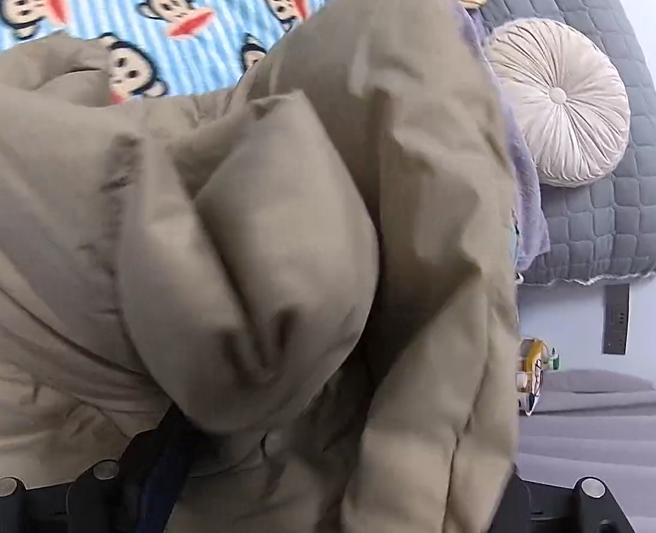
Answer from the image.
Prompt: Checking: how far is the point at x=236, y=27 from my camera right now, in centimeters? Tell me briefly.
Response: Its depth is about 31.8 centimeters.

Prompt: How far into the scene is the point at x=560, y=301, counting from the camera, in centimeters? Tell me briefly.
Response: About 99.4 centimeters.

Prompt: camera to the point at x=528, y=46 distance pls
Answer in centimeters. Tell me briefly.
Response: Roughly 59.2 centimeters from the viewpoint.

